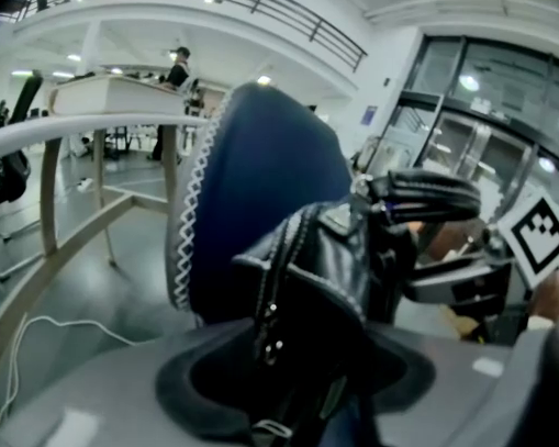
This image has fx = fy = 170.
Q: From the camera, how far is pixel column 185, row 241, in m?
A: Maybe 0.103 m.
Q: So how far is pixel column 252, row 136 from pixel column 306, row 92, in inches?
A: About 198.5 in.
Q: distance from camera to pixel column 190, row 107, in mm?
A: That's 2902 mm.
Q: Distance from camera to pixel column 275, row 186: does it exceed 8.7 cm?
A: yes
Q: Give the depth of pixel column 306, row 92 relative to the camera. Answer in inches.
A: That's 150.4 in.
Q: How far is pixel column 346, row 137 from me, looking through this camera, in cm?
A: Looks like 320.5 cm.
